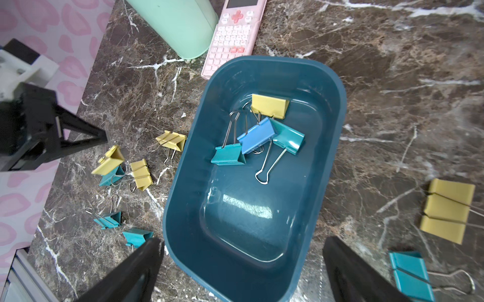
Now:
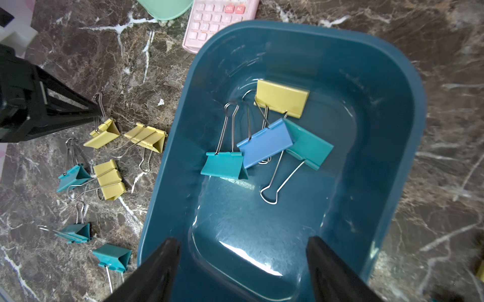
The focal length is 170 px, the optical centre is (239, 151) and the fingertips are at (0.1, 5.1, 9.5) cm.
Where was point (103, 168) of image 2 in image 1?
[136, 165]
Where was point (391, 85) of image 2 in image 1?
[331, 89]
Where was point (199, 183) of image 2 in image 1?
[209, 171]
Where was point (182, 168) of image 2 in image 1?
[197, 158]
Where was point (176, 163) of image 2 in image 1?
[192, 155]
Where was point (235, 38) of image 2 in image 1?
[235, 67]
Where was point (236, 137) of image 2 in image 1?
[237, 135]
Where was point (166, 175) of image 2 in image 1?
[184, 163]
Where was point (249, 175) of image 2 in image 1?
[247, 162]
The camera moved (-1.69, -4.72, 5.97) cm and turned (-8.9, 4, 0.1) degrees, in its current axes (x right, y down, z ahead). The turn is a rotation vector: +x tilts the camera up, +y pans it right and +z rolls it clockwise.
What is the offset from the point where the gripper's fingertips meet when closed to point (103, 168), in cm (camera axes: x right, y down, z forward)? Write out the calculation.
Match in image 1: (136, 165)
Lens distortion: small
With the camera's turn undone = (136, 165) rotated by (8.9, -4, -0.1) degrees = (119, 139)
Shift in y = 139 - 168 = -29 px
Pixels from centre = 139 - 151 = -12 px
Depth = (focal length * move down - pixels from centre * move ahead) / shift = (170 * (-4.72) - (-12) * 5.97) / (-29) = (-802.4 - (-71.64)) / (-29) = -730.76 / (-29) = 25.2 cm
Right of the camera ≈ -20.3 cm
Down from the camera ≈ 2.4 cm
From the fingertips = (right, down, depth) - fingertips = (-20.3, 2.4, 25.2) - (0.1, 5.1, 9.5) = (-20.4, -2.7, 15.7) cm
Between the fingers? no
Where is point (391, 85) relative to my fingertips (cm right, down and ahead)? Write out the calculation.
Match in image 1: (331, 89)
Lens distortion: small
With the camera's turn undone = (331, 89) rotated by (8.9, -4, -0.1) degrees = (322, 60)
Shift in x = 322 - 391 = -69 px
Pixels from centre = 322 - 239 = 83 px
Depth = (focal length * move right - pixels from centre * move ahead) / shift = (170 * (-1.69) - 83 * 5.97) / (-69) = (-287.3 - 495.51) / (-69) = -782.81 / (-69) = 11.3 cm
Right of the camera ≈ 10.1 cm
Down from the camera ≈ -4.1 cm
From the fingertips = (right, down, depth) - fingertips = (10.1, -4.1, 11.3) - (0.1, 5.1, 9.5) = (10.0, -9.2, 1.8) cm
Between the fingers? no
